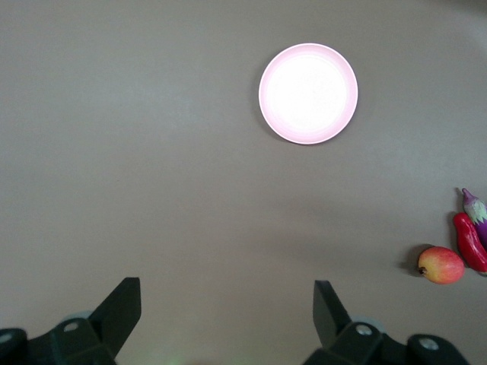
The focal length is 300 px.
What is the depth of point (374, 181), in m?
0.639
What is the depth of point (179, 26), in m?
0.610
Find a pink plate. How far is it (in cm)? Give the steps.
Pixel: (309, 93)
Endpoints: (308, 43), (308, 144)
Apparent span = 144 - 43 = 101 px
Real span ≈ 20.2 cm
Depth = focal length × real span / apparent span = 300 × 20.2 / 101 = 60.0 cm
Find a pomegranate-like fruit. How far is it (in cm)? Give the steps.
Pixel: (440, 265)
Endpoints: (435, 283), (447, 248)
Apparent span = √((447 - 435)² + (283 - 248)²) = 37 px
Real span ≈ 7.8 cm
Depth = focal length × real span / apparent span = 300 × 7.8 / 37 = 63.2 cm
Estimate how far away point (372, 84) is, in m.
0.615
